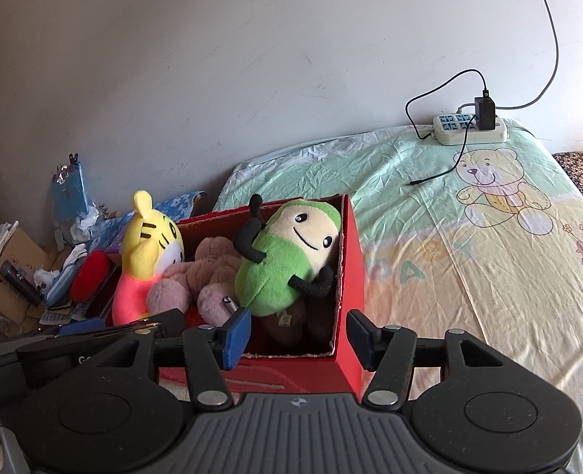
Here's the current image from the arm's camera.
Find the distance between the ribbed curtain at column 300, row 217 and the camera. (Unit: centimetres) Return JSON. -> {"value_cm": null}
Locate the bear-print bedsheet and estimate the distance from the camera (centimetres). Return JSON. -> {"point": [473, 243], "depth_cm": 34.7}
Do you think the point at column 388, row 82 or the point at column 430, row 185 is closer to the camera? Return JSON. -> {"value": "point at column 430, row 185"}
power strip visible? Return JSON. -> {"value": true}
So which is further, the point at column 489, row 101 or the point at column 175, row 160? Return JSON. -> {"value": "point at column 175, row 160"}
